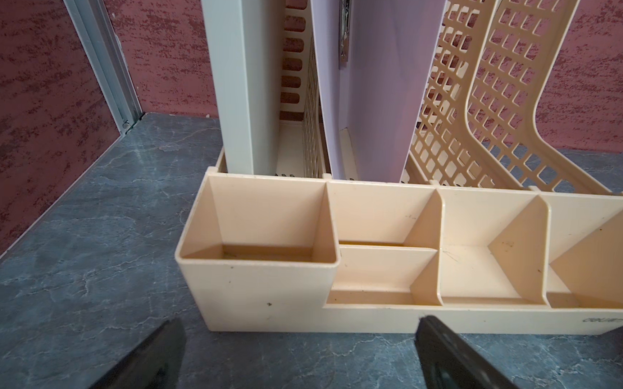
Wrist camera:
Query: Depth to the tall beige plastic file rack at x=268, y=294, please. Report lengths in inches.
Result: 5.6 inches.
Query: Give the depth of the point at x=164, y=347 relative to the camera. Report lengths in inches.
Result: 3.2 inches.
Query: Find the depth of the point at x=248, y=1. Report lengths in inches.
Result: 4.6 inches.
